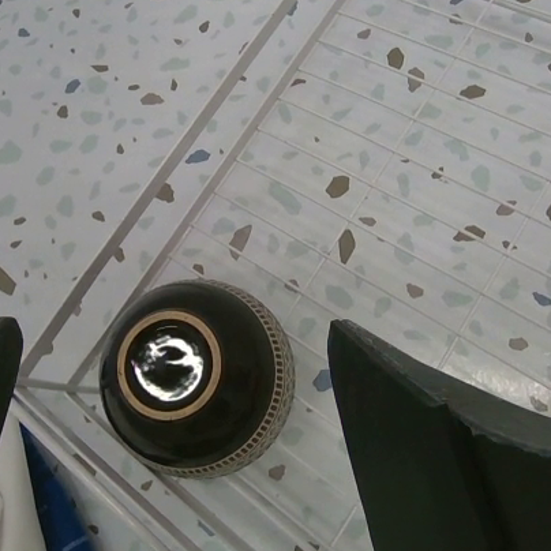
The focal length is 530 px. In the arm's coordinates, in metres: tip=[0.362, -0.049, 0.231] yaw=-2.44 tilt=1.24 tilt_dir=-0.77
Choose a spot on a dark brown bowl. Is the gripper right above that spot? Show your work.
Dark brown bowl: at (197, 377)
Going straight down, the gripper lands at: (251, 387)
Error right in the image ≈ -0.023 m
Error up in the image ≈ 0.004 m
Image right, in the arm's axes = (cos(yaw), sin(yaw)) = (cos(-2.44), sin(-2.44)) = (-0.764, -0.645)
Image up, in the arm's axes = (-sin(yaw), cos(yaw)) = (0.645, -0.764)
Move = error right × image right + error up × image up = -0.023 × (-0.764, -0.645) + 0.004 × (0.645, -0.764) = (0.020, 0.012) m
New position = tip + move = (0.362, -0.049) + (0.020, 0.012) = (0.382, -0.037) m
Distance to move = √(0.020² + 0.012²) = 0.023 m
Lined up (within 0.02 m)? 0.023 ≥ 0.02, so no
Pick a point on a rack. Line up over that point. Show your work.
Rack: at (303, 173)
Going straight down, the gripper lands at: (251, 387)
Error right in the image ≈ 0.028 m
Error up in the image ≈ 0.161 m
Image right, in the arm's axes = (cos(yaw), sin(yaw)) = (cos(-2.44), sin(-2.44)) = (-0.764, -0.645)
Image up, in the arm's axes = (-sin(yaw), cos(yaw)) = (0.645, -0.764)
Move = error right × image right + error up × image up = 0.028 × (-0.764, -0.645) + 0.161 × (0.645, -0.764) = (0.082, -0.141) m
New position = tip + move = (0.362, -0.049) + (0.082, -0.141) = (0.444, -0.190) m
Distance to move = √(0.082² + (-0.141)²) = 0.163 m
Lined up already (within 0.02 m)? 0.163 ≥ 0.02, so no
